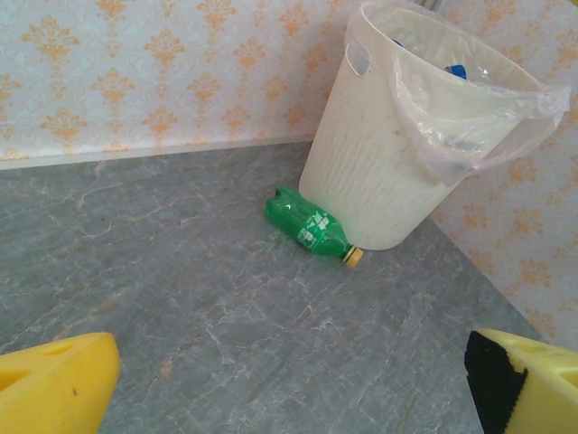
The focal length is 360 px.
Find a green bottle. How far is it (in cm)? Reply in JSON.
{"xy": [307, 229], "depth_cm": 51.4}
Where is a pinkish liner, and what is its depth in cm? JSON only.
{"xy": [470, 127], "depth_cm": 39.1}
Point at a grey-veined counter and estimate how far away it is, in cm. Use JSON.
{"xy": [181, 299], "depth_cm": 43.1}
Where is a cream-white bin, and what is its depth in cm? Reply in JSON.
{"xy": [361, 173], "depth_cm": 49.2}
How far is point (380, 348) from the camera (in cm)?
46.9
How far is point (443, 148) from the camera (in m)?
0.403
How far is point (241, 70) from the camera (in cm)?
61.2
